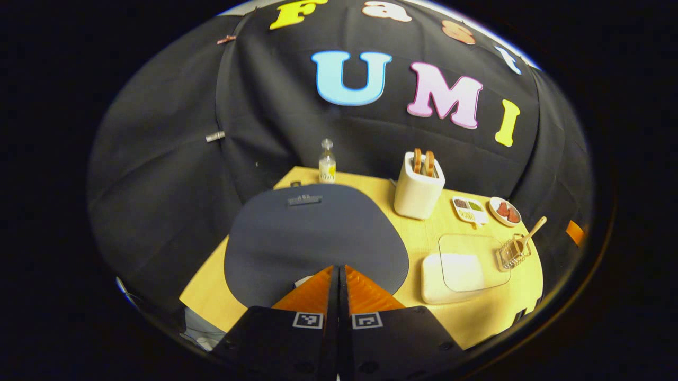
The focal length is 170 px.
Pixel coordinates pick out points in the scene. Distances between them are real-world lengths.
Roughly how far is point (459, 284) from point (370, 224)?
335 mm

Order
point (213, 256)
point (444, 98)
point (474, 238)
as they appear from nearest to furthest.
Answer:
point (213, 256)
point (474, 238)
point (444, 98)

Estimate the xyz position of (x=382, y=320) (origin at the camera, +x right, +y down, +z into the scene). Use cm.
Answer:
(2.1, 6.9, 5.8)

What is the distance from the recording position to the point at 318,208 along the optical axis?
0.235 metres

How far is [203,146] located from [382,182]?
869 millimetres

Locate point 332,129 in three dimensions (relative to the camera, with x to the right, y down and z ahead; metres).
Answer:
(-0.032, -0.315, 0.670)

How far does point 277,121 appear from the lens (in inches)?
26.32

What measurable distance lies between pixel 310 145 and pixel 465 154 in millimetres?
730

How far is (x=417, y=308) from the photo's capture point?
64 mm

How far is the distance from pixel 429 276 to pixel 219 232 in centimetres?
100.4

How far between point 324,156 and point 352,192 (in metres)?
0.373

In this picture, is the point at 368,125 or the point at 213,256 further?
the point at 368,125

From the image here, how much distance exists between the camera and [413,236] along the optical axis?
455 millimetres

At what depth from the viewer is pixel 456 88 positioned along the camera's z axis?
0.442 m

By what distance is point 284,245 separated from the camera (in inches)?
7.28

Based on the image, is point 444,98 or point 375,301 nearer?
point 375,301

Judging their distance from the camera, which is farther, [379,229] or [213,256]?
[213,256]

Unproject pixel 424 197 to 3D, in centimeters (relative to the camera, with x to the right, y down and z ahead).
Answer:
(25.0, 1.0, 45.6)

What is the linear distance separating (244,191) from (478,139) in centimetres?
125.0

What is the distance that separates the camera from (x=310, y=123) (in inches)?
26.08

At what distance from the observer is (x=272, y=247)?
0.181 m

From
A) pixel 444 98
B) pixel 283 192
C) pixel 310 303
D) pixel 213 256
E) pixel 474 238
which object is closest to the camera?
pixel 310 303

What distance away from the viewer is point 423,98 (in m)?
0.521
